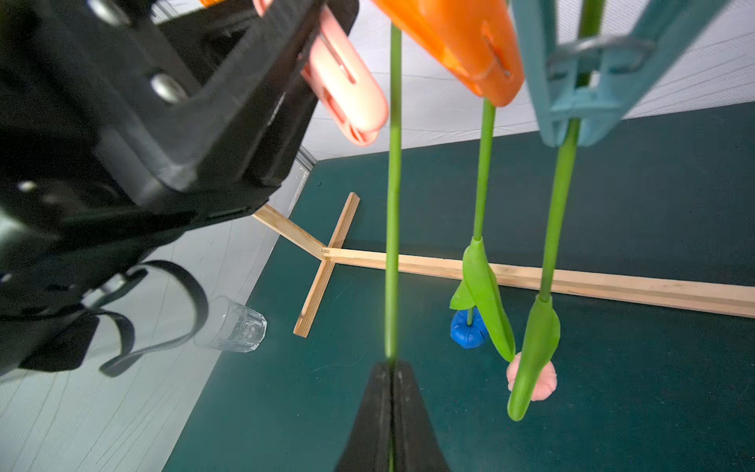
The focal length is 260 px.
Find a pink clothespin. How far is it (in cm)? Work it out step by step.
Pixel: (348, 93)
Endpoints: (316, 95), (364, 63)
Size in pixels = √((364 − 316)² + (95 − 63)²) = 58 px
True size ≈ 1.9 cm
Depth = focal length × true size ÷ size in pixels = 260 × 1.9 ÷ 58 = 8.5 cm
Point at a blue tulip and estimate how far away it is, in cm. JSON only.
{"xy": [465, 333], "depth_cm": 32.3}
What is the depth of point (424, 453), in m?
0.055
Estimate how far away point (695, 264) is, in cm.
26.8
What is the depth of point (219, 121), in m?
0.069
